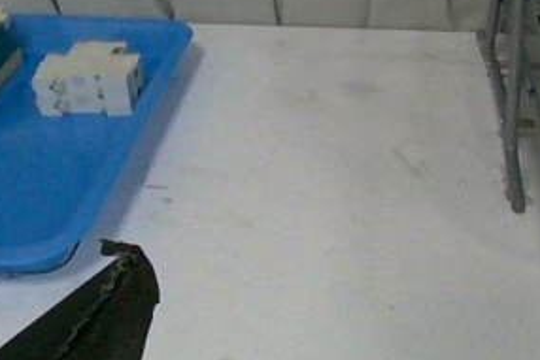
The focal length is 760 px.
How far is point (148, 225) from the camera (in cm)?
50.6
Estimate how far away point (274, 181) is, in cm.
55.1
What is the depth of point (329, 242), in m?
0.494
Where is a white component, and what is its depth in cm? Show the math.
Pixel: (97, 78)
Endpoints: (33, 79), (142, 79)
Size in pixels = 142 − 33 = 109 px
Actual size ≈ 8.7 cm
Distance from the camera = focal length × actual size / size in pixels = 760 × 8.7 / 109 = 60.7 cm
